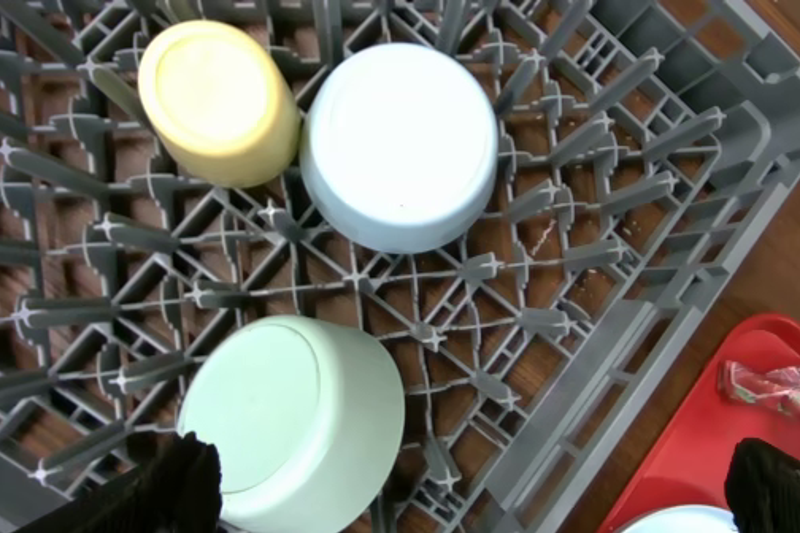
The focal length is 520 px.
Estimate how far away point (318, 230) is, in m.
0.333
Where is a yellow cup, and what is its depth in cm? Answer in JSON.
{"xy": [216, 97], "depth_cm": 22.0}
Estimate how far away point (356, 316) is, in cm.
34.7
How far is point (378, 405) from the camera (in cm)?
25.0
